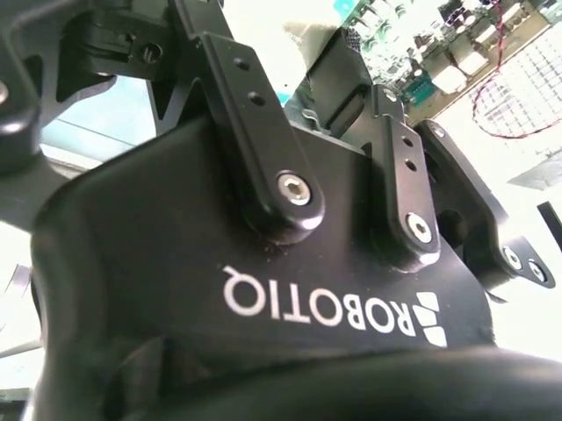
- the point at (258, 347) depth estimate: 2.4 inches.
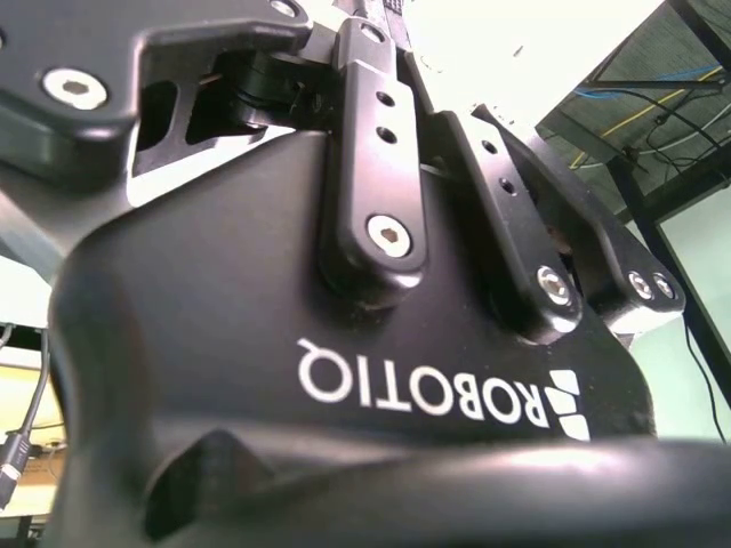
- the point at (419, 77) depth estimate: 5.2 inches.
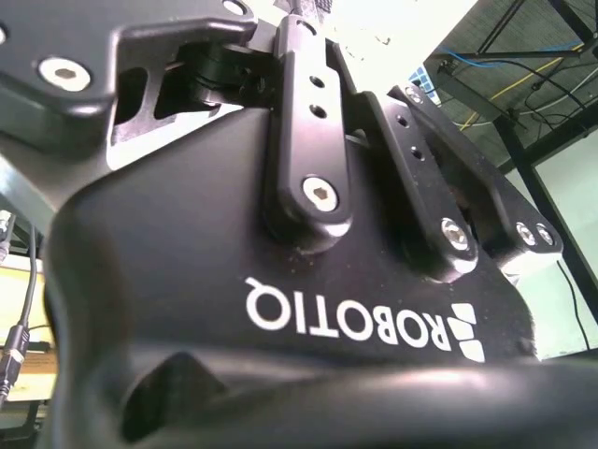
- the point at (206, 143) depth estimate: 3.2 inches.
